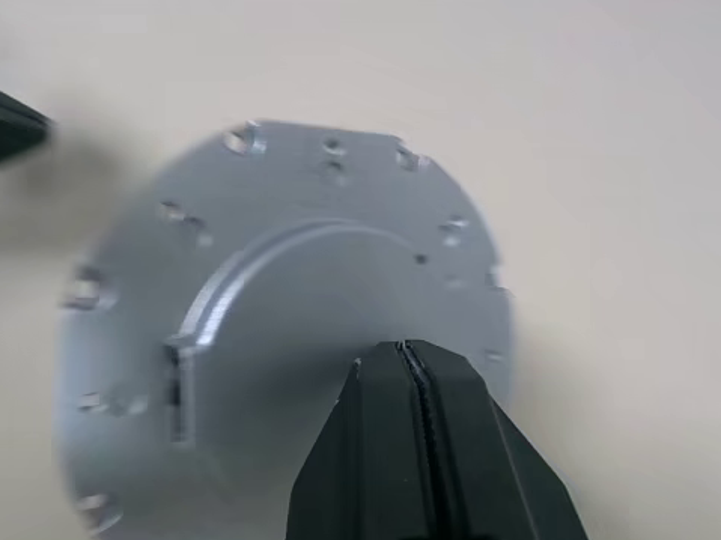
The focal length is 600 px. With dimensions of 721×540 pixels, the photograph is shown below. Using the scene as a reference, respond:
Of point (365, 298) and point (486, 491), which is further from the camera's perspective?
point (365, 298)

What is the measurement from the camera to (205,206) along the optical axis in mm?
92

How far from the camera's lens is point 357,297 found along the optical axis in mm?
99

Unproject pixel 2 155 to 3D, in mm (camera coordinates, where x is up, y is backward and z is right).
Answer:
(36, -179, -112)

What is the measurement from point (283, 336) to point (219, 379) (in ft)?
0.04

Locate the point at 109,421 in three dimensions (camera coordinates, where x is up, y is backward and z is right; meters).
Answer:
(-0.022, -0.083, -0.036)

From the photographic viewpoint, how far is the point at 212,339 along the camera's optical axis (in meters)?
0.09

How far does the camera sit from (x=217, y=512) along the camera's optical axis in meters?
0.09

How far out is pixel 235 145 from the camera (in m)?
0.10

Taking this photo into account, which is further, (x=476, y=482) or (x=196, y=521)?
(x=196, y=521)

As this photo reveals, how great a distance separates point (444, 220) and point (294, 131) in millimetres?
34

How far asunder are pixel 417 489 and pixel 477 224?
69mm

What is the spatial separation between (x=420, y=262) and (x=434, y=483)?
0.05 meters

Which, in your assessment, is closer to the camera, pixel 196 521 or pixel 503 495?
pixel 503 495

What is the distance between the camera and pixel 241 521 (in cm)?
9.0

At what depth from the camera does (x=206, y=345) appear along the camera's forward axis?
8.6 cm

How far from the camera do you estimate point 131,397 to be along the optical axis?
84mm

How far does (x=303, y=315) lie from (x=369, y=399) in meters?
0.03

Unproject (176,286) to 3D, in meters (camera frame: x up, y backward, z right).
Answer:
(-0.003, -0.089, -0.028)

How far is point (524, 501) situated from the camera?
0.06 metres
